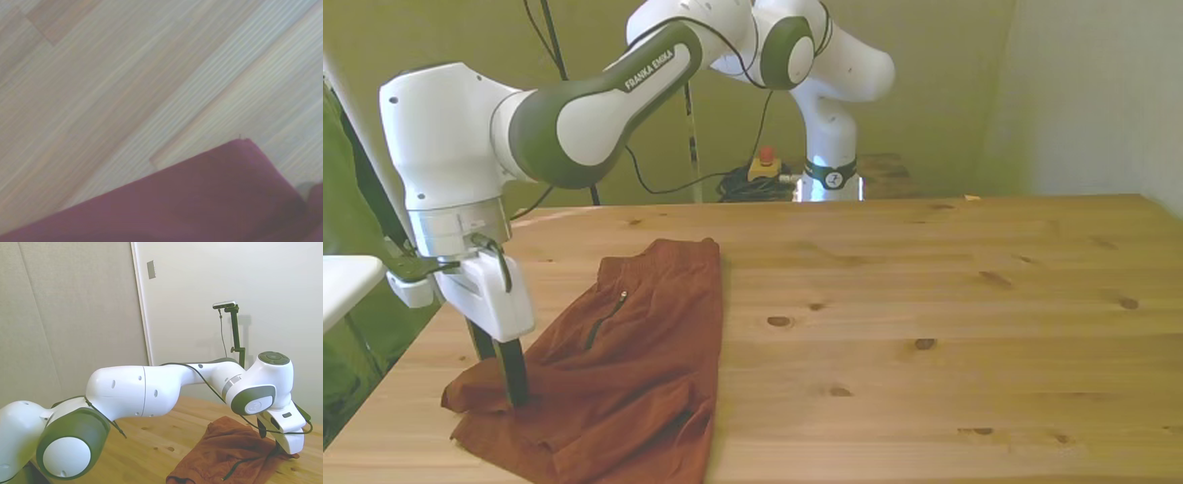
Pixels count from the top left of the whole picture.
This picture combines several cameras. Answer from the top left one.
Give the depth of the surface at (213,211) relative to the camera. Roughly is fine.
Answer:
18 centimetres
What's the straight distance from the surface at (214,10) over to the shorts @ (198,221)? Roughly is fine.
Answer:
11 centimetres
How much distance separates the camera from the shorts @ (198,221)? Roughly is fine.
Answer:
18 centimetres
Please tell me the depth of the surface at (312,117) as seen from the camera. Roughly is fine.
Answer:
18 centimetres
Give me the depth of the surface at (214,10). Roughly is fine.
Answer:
20 centimetres
